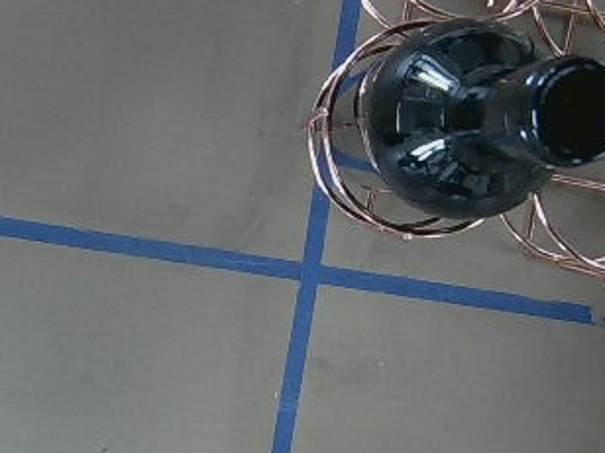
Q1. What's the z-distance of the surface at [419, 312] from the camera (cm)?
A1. 48.8 centimetres

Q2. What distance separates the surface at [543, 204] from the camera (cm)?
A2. 49.2 centimetres

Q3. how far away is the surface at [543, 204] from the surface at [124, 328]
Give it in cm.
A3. 23.2 centimetres

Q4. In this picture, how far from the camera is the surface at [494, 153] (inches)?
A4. 11.2 inches

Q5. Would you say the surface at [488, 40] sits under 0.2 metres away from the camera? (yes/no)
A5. no

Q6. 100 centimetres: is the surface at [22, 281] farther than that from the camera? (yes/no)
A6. no

